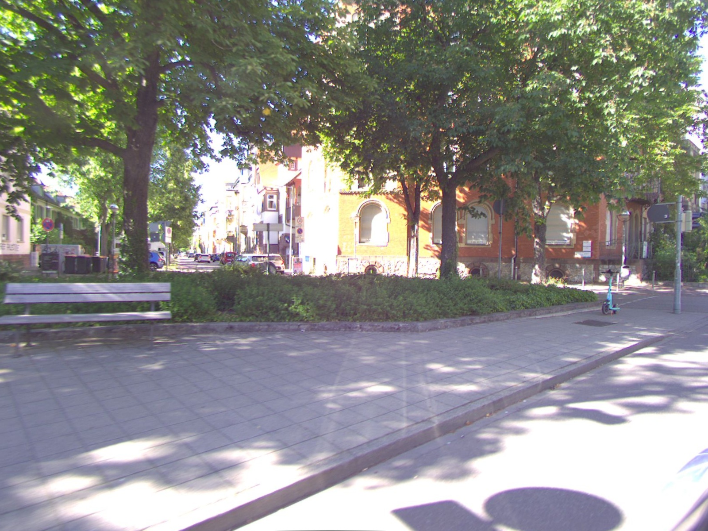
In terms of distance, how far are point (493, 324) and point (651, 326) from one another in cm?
417

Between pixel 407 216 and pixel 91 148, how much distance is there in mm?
19655

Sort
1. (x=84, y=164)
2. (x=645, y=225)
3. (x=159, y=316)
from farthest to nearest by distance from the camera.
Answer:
(x=84, y=164) > (x=645, y=225) > (x=159, y=316)

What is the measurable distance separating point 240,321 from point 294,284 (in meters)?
1.85

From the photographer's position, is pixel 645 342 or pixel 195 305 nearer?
pixel 195 305

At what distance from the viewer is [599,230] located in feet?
84.2

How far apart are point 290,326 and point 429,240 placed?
833 inches

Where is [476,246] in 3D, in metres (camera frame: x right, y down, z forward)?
(7.52, -1.15, 27.39)

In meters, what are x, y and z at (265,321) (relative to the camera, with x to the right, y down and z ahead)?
(-1.50, 0.91, 7.32)

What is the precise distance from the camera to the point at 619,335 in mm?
8666

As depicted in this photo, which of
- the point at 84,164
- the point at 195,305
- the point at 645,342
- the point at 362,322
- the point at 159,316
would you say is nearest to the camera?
the point at 159,316

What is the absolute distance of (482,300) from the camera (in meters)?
9.73

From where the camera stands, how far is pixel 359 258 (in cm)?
2735

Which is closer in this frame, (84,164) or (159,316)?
(159,316)

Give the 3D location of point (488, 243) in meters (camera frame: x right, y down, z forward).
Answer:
(8.19, -1.32, 27.31)

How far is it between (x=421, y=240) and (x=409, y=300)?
1964cm

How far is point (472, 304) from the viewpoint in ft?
30.9

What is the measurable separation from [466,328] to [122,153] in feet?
29.8

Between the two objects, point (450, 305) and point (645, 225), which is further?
point (645, 225)

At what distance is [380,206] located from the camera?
2767cm

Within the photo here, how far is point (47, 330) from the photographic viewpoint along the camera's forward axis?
602 cm

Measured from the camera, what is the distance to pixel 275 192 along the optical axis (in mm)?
51751

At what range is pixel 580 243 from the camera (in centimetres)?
2595
